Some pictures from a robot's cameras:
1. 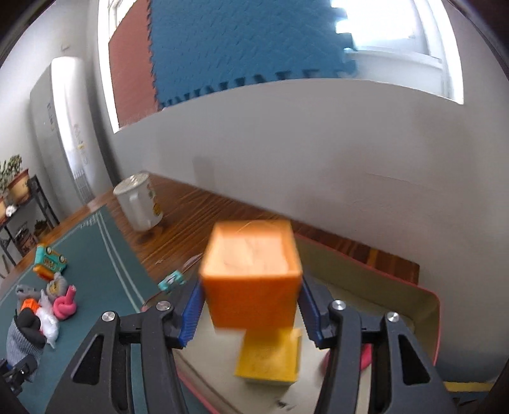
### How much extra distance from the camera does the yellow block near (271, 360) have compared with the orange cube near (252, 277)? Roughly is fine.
0.02 m

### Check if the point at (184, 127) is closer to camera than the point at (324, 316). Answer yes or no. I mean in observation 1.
no

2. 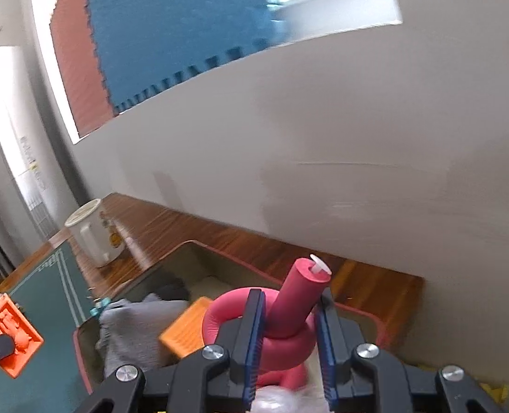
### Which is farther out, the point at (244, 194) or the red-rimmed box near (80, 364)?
the point at (244, 194)

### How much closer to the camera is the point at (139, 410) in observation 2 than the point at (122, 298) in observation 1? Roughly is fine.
0.17 m

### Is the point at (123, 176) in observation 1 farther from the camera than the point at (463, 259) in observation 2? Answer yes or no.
yes

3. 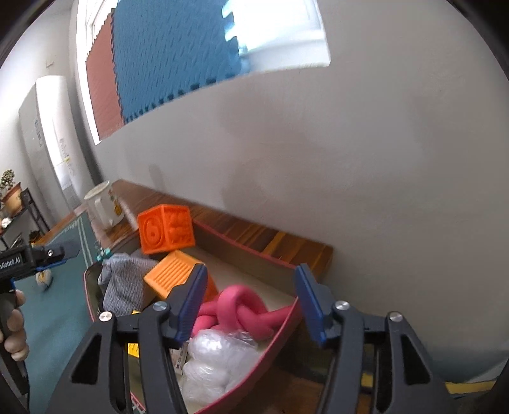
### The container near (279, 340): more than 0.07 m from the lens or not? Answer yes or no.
yes

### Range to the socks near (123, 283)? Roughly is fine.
0.17 m

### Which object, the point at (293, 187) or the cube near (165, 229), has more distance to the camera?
the point at (293, 187)

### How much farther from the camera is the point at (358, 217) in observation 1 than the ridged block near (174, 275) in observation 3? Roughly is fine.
0.06 m

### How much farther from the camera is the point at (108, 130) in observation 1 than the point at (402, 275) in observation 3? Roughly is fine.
0.75 m

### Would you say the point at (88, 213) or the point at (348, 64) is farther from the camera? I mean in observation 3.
the point at (88, 213)

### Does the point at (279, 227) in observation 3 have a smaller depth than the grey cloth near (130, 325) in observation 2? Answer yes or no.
no

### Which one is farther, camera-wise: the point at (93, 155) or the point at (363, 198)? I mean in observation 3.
the point at (93, 155)

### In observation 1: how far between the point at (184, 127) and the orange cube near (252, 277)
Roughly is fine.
0.43 m

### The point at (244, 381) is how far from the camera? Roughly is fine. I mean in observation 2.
0.07 m

